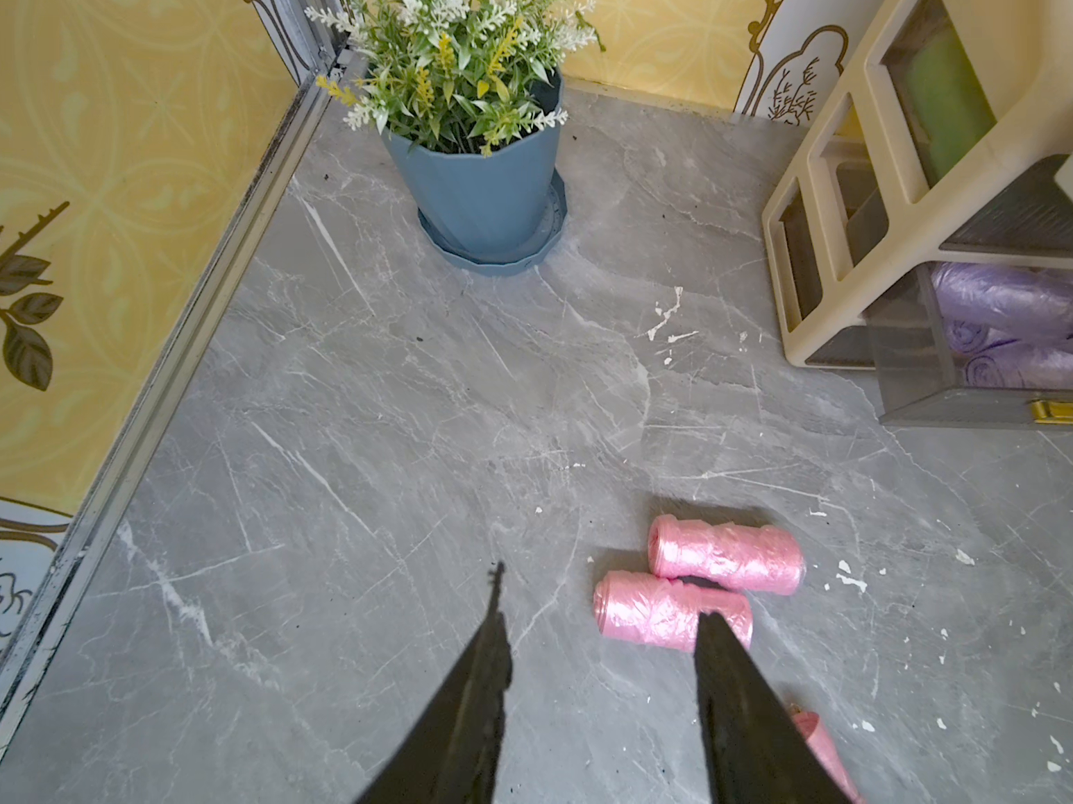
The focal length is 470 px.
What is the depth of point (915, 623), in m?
0.341
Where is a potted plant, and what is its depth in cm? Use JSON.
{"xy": [466, 50], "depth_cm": 26.5}
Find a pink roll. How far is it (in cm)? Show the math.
Location: (646, 608)
Edges: (593, 600), (751, 627)
Span in pixels = √((751 - 593)² + (627 - 600)²) = 160 px
True span ≈ 10.2 cm
Depth = focal length · true span / span in pixels = 470 · 10.2 / 160 = 30.0 cm
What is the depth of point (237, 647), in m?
0.293
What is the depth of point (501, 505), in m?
0.341
